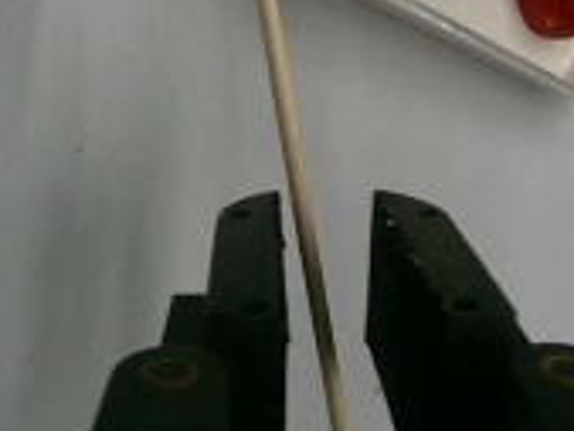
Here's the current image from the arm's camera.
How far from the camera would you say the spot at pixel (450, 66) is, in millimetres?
about 191 millimetres
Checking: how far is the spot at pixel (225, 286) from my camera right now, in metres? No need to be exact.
about 0.08 metres
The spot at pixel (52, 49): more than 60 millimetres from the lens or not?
yep
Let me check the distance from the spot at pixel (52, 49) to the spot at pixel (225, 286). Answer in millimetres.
about 63 millimetres
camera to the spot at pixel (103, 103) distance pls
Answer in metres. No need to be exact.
about 0.13 metres
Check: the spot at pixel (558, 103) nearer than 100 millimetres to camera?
nope
